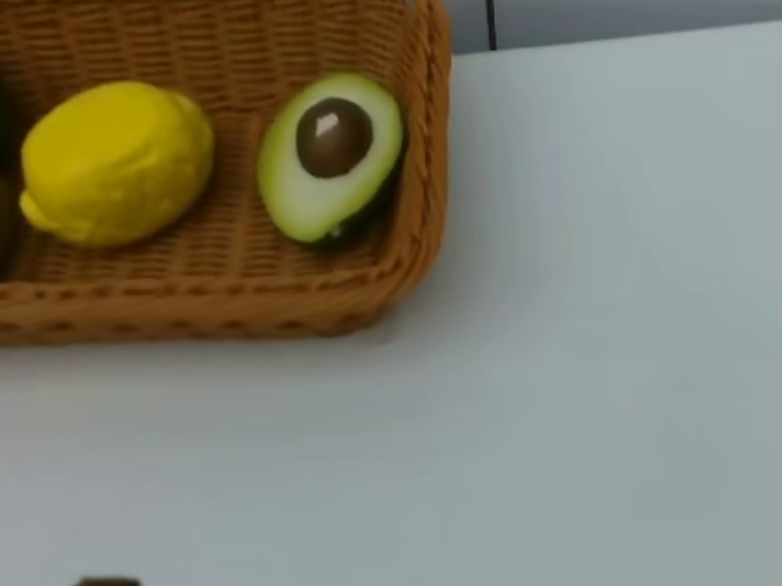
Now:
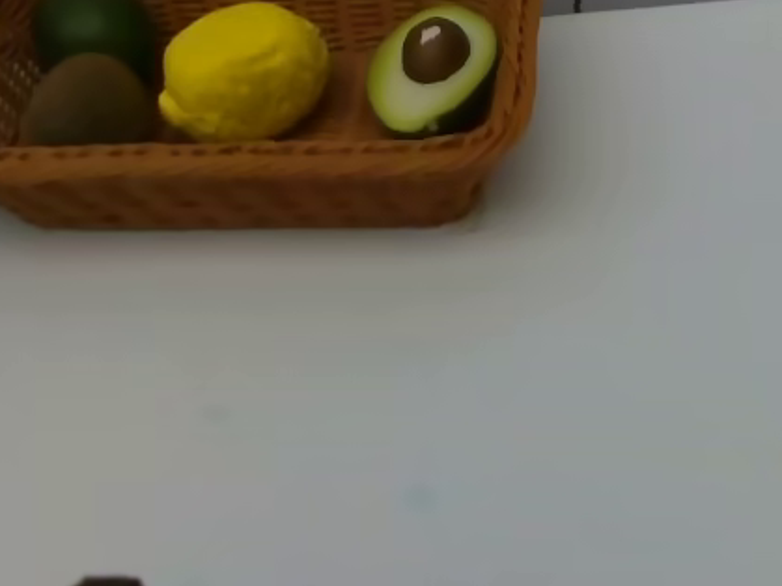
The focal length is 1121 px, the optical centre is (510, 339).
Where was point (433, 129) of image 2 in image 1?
[337, 236]
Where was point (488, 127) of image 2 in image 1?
[395, 258]
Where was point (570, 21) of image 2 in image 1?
[485, 61]
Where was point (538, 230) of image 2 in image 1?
[457, 337]
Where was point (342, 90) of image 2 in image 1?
[232, 162]
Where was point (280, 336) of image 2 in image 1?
[176, 483]
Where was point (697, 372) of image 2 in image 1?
[631, 519]
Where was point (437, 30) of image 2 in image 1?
[334, 120]
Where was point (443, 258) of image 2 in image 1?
[353, 376]
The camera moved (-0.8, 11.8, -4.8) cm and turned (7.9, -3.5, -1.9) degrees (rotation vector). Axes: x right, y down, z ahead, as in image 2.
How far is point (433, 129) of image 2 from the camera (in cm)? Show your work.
In image 1: (337, 236)
Lens distortion: small
Corrected for the turn = (337, 236) rotated by (-7.9, 3.5, 1.9) degrees = (408, 387)
Parallax in y = 387 - 129 = 258 px
Pixels from centre = 387 - 339 = 48 px
Depth = (focal length * move down - pixels from centre * move ahead) / parallax = (1121 * 11.8 - 48 * (-4.8)) / 258 = (13227.8 - (-230.4)) / 258 = 13458.2 / 258 = 52.2 cm
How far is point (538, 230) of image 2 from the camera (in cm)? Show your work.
In image 1: (457, 337)
Lens distortion: small
Corrected for the turn = (457, 337) rotated by (-7.9, 3.5, 1.9) degrees = (523, 492)
Parallax in y = 492 - 230 = 262 px
Pixels from centre = 492 - 339 = 153 px
Depth = (focal length * move down - pixels from centre * move ahead) / parallax = (1121 * 11.8 - 153 * (-4.8)) / 262 = (13227.8 - (-734.4)) / 262 = 13962.2 / 262 = 53.3 cm
